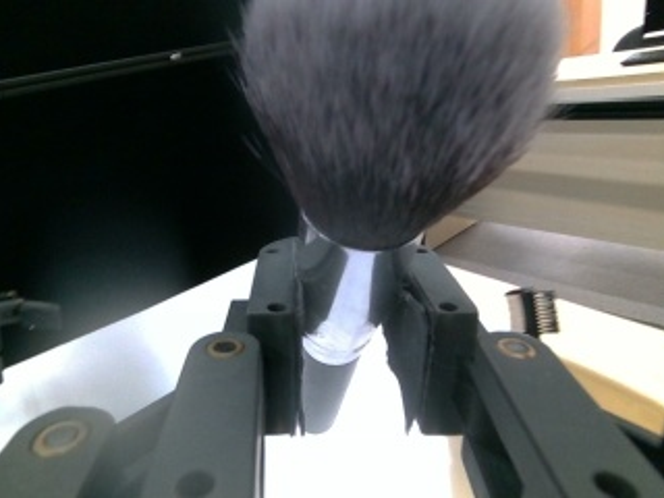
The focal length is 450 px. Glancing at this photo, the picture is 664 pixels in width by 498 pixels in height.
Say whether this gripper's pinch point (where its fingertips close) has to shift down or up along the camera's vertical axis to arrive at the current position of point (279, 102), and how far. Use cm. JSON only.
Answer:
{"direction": "up", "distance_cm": 2.8}

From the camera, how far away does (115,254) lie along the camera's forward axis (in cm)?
118.2

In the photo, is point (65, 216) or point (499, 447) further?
point (65, 216)

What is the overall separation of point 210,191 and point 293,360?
1291 millimetres

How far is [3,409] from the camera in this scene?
446 millimetres

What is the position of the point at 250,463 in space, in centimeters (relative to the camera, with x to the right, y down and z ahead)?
(-0.9, 2.4, 5.0)

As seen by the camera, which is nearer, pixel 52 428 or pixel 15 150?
pixel 52 428

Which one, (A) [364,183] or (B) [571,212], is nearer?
(A) [364,183]

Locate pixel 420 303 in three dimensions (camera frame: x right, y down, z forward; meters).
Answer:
(0.016, 0.010, 0.083)

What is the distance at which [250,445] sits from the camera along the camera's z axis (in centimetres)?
5.2

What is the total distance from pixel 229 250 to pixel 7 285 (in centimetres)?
58.4

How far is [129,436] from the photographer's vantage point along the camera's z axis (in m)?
0.060

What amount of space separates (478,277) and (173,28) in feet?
3.496

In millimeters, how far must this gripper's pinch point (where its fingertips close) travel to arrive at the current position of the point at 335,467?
261

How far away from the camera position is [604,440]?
0.055 meters

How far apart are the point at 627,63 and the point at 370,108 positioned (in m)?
1.505

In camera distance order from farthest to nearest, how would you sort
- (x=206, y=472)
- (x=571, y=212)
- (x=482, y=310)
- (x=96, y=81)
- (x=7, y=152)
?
(x=571, y=212) > (x=96, y=81) > (x=7, y=152) > (x=482, y=310) > (x=206, y=472)

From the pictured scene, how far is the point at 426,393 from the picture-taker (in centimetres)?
8.2

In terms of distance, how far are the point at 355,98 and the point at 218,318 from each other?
51.6 cm

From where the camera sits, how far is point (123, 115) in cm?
114.2

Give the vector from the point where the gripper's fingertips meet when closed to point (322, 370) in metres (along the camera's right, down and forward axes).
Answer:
(-0.004, 0.026, 0.006)

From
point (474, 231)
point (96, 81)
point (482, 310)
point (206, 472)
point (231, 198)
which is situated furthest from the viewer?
point (474, 231)

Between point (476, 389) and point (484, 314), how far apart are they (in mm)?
425

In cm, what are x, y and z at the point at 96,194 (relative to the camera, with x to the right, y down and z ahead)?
(-61.2, -14.3, 113.0)

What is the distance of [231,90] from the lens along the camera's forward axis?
51.25 inches

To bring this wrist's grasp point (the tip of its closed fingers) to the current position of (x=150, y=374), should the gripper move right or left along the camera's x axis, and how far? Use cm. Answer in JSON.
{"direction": "left", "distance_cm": 19.3}

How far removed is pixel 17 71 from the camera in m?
0.999
